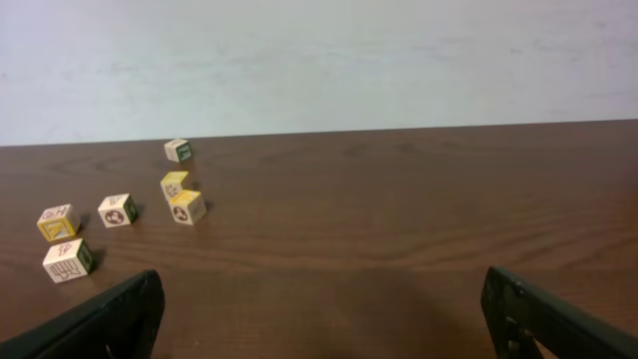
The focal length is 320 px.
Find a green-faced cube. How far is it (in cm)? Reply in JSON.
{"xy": [177, 150], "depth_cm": 53.4}
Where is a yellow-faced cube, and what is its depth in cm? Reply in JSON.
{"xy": [186, 202], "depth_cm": 39.1}
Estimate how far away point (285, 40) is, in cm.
52.8
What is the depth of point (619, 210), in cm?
37.1
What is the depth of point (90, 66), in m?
0.576
